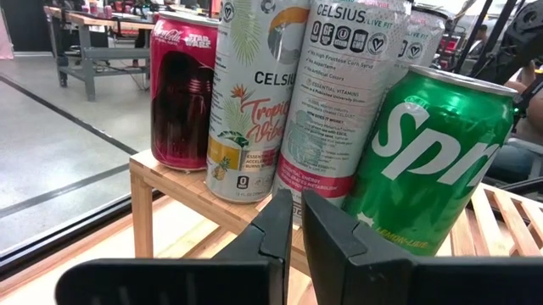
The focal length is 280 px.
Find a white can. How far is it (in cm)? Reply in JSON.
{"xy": [355, 30], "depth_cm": 14.0}
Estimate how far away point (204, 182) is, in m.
0.232
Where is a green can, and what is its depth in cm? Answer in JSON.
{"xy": [442, 128], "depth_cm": 14.2}
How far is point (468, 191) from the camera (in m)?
0.152
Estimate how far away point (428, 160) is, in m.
0.149
